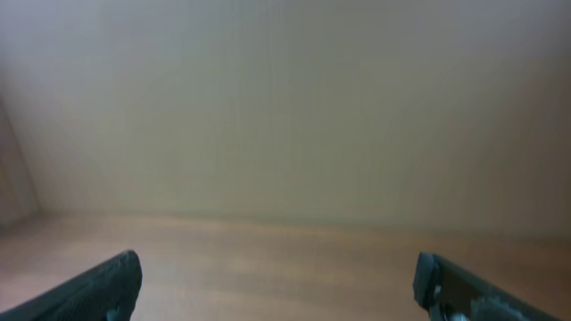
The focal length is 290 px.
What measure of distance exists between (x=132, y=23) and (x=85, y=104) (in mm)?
267

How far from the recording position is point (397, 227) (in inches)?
25.81

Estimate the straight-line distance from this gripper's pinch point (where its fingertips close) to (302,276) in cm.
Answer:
48.3

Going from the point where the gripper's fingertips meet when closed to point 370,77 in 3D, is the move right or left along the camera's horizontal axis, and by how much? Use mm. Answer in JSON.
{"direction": "right", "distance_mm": 171}

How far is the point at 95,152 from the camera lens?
0.80 meters

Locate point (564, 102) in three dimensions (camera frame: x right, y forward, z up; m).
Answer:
(0.485, 0.494, 0.098)

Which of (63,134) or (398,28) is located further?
(63,134)

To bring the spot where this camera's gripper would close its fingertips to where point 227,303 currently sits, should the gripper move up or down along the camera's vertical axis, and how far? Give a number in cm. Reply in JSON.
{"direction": "down", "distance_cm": 21.3}

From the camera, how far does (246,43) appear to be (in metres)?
0.60

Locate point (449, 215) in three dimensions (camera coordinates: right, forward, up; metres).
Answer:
(0.356, 0.615, -0.119)

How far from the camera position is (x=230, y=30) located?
59.4 centimetres

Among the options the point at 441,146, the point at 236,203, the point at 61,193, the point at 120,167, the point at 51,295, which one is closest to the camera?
the point at 51,295

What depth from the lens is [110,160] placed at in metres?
0.80

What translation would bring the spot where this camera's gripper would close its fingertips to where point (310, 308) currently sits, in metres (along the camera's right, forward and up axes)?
(0.045, 0.374, -0.207)

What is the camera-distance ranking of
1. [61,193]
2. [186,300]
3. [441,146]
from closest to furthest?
[186,300] < [441,146] < [61,193]

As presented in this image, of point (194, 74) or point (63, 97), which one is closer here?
point (194, 74)

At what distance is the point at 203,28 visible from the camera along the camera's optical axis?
606 mm

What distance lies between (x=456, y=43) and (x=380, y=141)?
218 millimetres

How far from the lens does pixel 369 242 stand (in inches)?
24.39

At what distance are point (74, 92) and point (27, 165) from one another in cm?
34.8

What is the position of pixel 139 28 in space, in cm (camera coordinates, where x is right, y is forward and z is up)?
(-31.9, 64.0, 29.1)

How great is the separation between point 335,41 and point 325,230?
41.3 centimetres

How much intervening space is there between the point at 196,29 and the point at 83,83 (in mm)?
355

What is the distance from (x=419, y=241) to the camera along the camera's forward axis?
607 millimetres

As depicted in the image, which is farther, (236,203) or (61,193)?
(61,193)

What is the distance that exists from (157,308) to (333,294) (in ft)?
1.00

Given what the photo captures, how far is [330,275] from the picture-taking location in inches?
21.10
